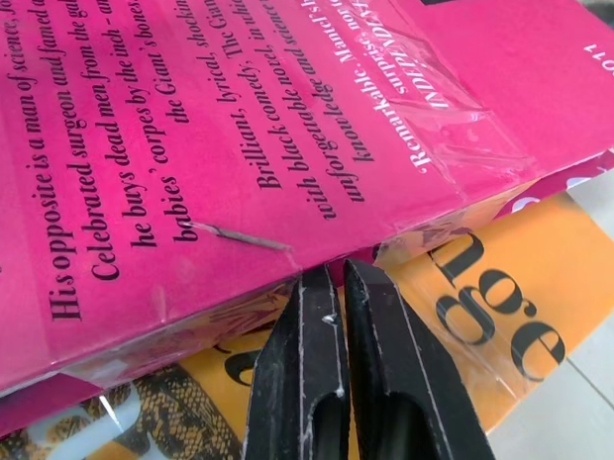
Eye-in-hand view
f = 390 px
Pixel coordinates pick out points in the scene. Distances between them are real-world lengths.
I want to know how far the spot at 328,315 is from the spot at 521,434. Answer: approximately 11 centimetres
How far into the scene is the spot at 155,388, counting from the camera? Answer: approximately 10 centimetres
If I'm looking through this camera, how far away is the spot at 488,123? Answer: approximately 12 centimetres
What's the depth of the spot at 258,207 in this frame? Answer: approximately 9 centimetres
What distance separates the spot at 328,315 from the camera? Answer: approximately 7 centimetres
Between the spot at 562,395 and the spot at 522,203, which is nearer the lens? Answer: the spot at 522,203
